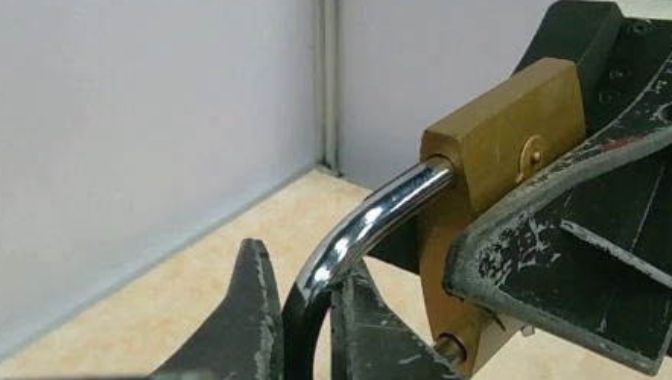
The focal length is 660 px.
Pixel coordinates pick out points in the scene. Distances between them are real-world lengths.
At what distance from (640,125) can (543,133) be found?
0.084 ft

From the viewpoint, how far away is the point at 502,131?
140 millimetres

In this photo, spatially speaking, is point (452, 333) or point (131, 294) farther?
point (131, 294)

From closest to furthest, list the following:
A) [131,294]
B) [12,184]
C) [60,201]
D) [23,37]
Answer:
[23,37]
[12,184]
[60,201]
[131,294]

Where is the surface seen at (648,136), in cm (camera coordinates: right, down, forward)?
(7.1, -1.2, 15.1)

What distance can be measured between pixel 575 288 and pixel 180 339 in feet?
1.809

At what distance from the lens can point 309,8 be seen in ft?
2.863

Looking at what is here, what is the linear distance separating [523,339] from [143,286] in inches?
15.73

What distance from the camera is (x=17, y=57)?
0.569 m

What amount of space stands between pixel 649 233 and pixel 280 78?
2.429ft

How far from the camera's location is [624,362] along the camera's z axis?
15.5 cm

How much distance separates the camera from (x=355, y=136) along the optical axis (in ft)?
3.296

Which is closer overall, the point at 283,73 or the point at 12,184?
the point at 12,184

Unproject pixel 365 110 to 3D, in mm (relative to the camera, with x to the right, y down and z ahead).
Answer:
(43, -118, 972)

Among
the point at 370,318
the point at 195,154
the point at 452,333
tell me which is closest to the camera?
the point at 370,318

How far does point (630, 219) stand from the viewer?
6.12 inches

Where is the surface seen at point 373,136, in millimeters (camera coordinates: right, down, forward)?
(55, -81, 986)

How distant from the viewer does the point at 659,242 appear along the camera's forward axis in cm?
15.8

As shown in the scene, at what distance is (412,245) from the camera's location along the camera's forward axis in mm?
153

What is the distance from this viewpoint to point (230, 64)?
2.572 feet

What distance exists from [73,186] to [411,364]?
643 mm

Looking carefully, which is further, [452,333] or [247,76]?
[247,76]

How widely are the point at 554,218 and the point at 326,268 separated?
5.0 centimetres
